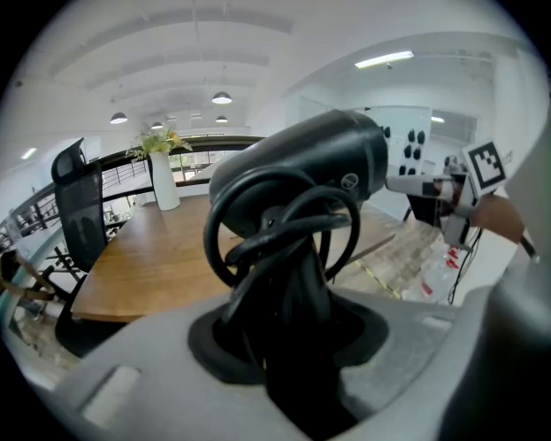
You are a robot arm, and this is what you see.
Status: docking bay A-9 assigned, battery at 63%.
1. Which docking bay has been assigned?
The assigned docking bay is A-9.
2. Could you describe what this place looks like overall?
It is a bright, white indoor space that looks like an office or workshop, with hanging lamps and a wooden table. A black cylindrical device with a coiled cable fills the middle of the view, and the fisheye lens bends everything around it. There is also a dark chair on the left and a black-and-white square marker on the right.
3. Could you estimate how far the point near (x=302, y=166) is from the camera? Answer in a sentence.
The depth of the point near (x=302, y=166) is 3.8 in.
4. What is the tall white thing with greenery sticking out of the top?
A vase of flowers
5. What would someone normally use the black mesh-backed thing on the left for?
It is a chair, normally used for sitting on, such as at a desk or table.
